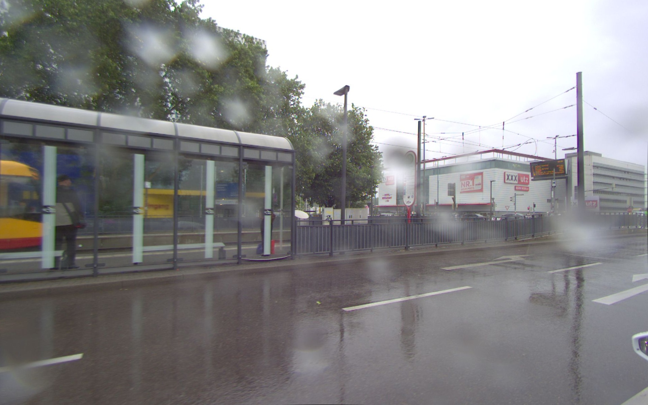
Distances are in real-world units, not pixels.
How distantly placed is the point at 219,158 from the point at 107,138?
10.1ft

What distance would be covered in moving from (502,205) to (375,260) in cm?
6380

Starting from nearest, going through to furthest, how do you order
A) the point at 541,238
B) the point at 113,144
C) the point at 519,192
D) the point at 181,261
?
1. the point at 113,144
2. the point at 181,261
3. the point at 541,238
4. the point at 519,192

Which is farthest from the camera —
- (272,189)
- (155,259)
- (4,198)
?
(4,198)

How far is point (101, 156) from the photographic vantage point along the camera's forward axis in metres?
6.33

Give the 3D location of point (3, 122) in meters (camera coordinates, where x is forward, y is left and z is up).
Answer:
(5.56, 5.41, 1.32)

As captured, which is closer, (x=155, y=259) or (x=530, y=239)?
(x=155, y=259)

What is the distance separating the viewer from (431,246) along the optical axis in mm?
10630

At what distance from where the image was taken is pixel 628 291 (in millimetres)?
5926

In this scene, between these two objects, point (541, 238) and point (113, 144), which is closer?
point (113, 144)

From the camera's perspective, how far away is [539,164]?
17.8 meters

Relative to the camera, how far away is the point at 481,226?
41.8 ft

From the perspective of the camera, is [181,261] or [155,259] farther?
[155,259]

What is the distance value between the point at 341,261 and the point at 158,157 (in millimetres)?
5306

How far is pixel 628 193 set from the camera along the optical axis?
49.6 m

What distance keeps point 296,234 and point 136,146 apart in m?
3.99

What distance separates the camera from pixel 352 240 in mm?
9469

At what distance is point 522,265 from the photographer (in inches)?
564

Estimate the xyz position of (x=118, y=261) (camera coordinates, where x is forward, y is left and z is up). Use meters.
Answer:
(6.71, 4.19, -1.10)

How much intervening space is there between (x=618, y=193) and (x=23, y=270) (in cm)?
6610

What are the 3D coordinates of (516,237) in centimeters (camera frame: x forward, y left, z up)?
(1397, -798, -132)

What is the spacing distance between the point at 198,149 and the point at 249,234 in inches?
423

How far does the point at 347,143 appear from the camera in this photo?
45.6 metres
